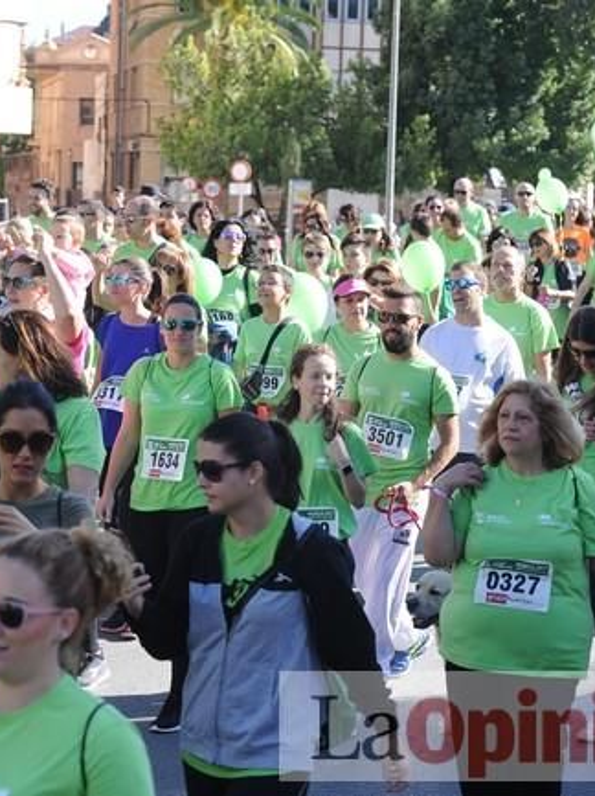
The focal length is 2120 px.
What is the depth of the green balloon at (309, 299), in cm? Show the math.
Edge pixels: (312, 275), (312, 334)
Physical span ≈ 35.1 cm
Span in pixels = 334 − 275 = 59 px
Distance from the camera = focal length × physical span ÷ span in pixels = 2120 × 35.1 ÷ 59 = 1261.2 cm
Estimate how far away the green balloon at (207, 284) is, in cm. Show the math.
Edge pixels: (204, 257), (205, 306)
Physical span ≈ 30.1 cm
Span in pixels = √((205 − 204)² + (306 − 257)²) = 49 px
Distance from the camera = focal length × physical span ÷ span in pixels = 2120 × 30.1 ÷ 49 = 1302.3 cm
